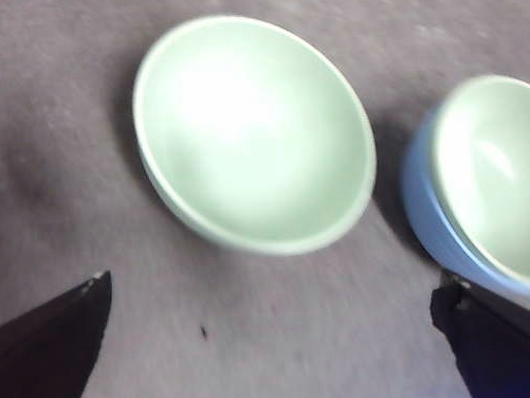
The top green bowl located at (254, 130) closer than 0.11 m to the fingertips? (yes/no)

no

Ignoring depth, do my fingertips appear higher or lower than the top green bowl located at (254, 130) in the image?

lower

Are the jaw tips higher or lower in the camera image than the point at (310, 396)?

higher

